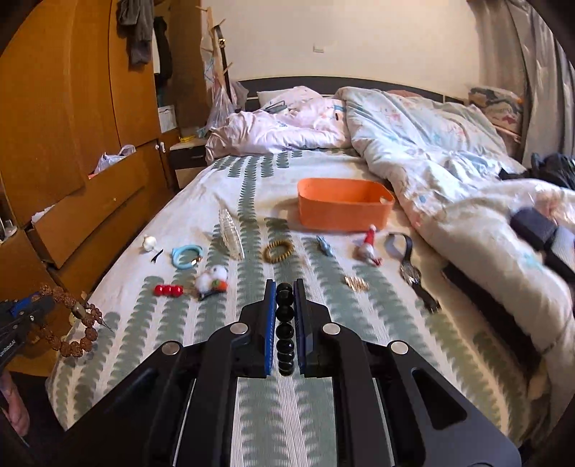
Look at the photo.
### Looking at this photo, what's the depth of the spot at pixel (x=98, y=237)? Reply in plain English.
The range from the camera to the spot at pixel (x=98, y=237) is 815 millimetres.

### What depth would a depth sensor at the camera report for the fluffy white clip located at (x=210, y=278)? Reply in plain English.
The fluffy white clip located at (x=210, y=278) lies at roughly 330 millimetres from the camera.

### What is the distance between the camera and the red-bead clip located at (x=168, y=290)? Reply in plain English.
Relative to the camera, the red-bead clip located at (x=168, y=290) sits at a depth of 328 millimetres.

